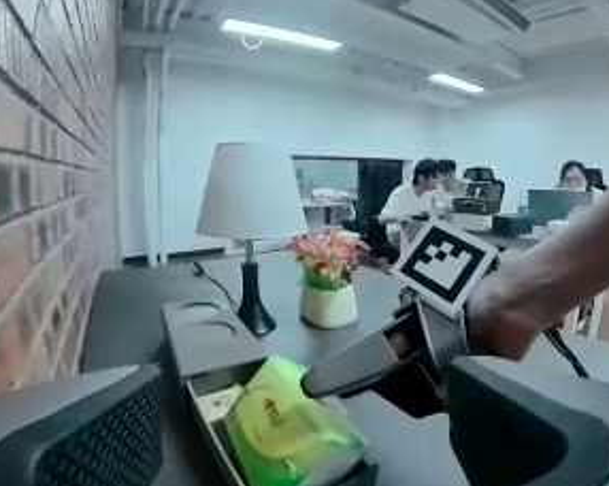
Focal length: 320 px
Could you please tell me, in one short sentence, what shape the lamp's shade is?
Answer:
The lampshade is a tapered cone with a flat top, narrower at the top than at the bottom.
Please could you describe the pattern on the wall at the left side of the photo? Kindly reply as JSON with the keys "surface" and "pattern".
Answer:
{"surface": "left wall", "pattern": "rows of bricks separated by joint lines"}
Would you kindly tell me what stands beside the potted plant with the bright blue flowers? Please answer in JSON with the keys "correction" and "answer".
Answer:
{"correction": "The flowers are pinkish-red, not bright blue.", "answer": "A table lamp with a dark base stands beside the potted plant."}
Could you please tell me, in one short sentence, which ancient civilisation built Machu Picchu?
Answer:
Machu Picchu was built by the Inca civilisation in the 15th century.
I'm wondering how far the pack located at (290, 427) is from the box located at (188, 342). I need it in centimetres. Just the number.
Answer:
24
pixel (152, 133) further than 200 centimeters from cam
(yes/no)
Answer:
Yes
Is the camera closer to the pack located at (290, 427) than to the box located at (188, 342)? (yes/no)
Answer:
Yes
